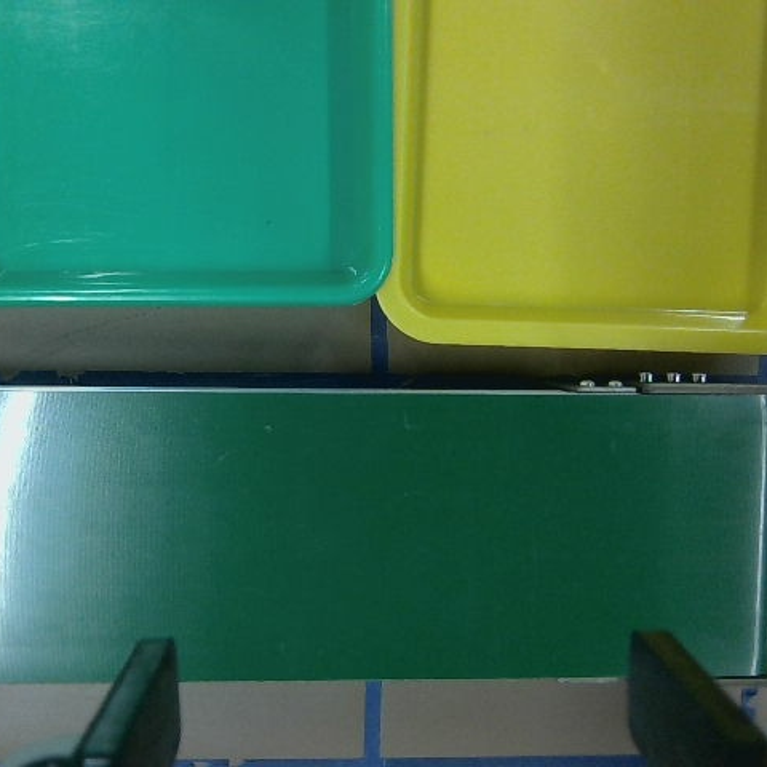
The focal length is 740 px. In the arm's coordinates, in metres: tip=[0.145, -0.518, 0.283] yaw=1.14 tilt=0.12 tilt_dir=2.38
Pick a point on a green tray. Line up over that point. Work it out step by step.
Green tray: at (139, 151)
Going straight down, the gripper lands at: (353, 498)
Gap right in the image ≈ -0.114 m
Gap up in the image ≈ 0.193 m
Image right, in the arm's axes = (cos(yaw), sin(yaw)) = (cos(1.14), sin(1.14)) = (0.418, 0.909)
Image up, in the arm's axes = (-sin(yaw), cos(yaw)) = (-0.909, 0.418)
Move = gap right * image right + gap up * image up = -0.114 * (0.418, 0.909) + 0.193 * (-0.909, 0.418) = (-0.223, -0.023) m
Goal = tip + move = (0.145, -0.518) + (-0.223, -0.023) = (-0.078, -0.541) m
Distance to move = sqrt((-0.223)^2 + (-0.023)^2) = 0.224 m
Lined up already (within 0.02 m)? 0.224 >= 0.02, so no
